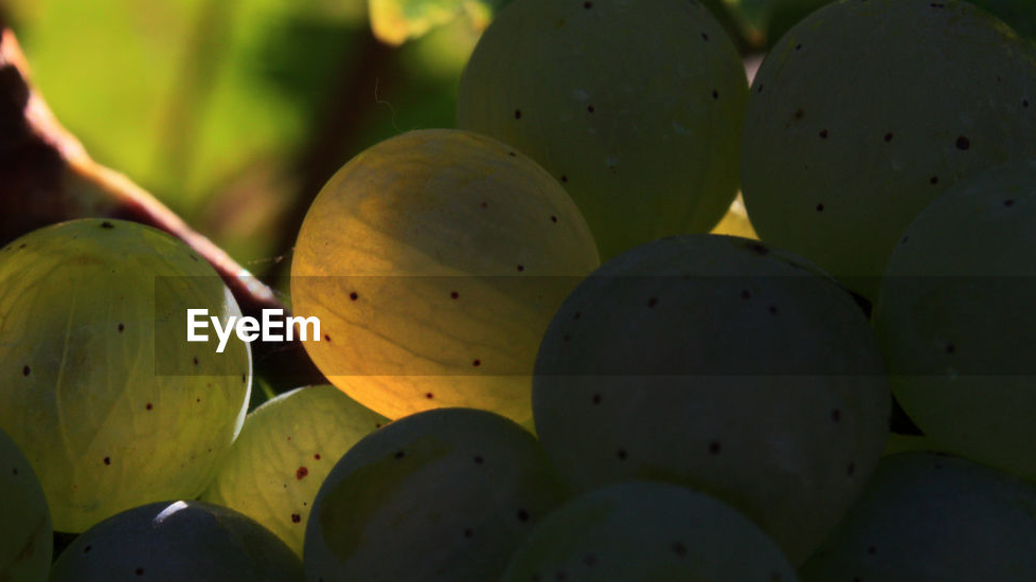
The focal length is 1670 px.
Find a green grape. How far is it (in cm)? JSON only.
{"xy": [717, 381], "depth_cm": 7.2}
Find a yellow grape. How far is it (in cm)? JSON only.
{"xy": [439, 273], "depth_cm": 8.5}
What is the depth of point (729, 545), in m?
0.07
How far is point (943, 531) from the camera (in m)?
0.08
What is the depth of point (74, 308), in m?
0.09
